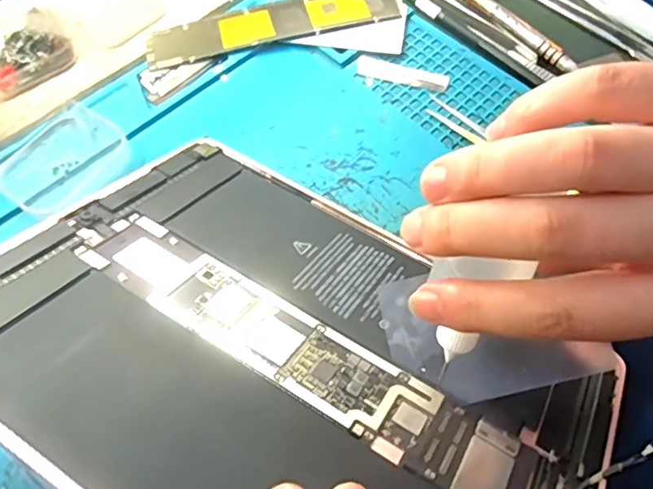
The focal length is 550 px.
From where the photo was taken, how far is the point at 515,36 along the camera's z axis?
1.113 ft

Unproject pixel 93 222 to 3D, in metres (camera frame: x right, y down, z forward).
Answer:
(-0.106, -0.011, 0.261)

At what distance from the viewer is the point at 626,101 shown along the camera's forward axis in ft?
0.493

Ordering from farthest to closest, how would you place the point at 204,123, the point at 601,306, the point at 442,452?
the point at 204,123, the point at 442,452, the point at 601,306

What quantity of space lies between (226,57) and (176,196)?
0.372 feet

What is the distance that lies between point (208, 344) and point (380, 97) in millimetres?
187

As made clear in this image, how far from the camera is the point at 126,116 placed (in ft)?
1.087

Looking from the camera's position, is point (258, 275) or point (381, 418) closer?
point (381, 418)

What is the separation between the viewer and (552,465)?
0.208m

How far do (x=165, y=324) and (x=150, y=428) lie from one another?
0.044 meters

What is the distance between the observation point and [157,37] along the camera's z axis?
35.8cm

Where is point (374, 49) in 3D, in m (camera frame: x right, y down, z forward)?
(0.031, -0.125, 0.344)

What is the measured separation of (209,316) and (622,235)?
6.28 inches

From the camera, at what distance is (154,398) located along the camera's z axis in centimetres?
20.3

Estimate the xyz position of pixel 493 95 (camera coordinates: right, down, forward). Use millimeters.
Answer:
(104, -93, 330)

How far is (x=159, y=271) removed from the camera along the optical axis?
0.248m

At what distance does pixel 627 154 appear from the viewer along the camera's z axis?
0.139 m

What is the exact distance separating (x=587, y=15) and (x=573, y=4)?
0.013m

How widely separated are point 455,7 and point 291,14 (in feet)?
0.361

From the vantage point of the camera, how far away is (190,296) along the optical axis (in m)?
0.240

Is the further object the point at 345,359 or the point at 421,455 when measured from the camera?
the point at 345,359

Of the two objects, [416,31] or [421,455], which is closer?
[421,455]

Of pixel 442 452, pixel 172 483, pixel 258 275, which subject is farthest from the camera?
pixel 258 275
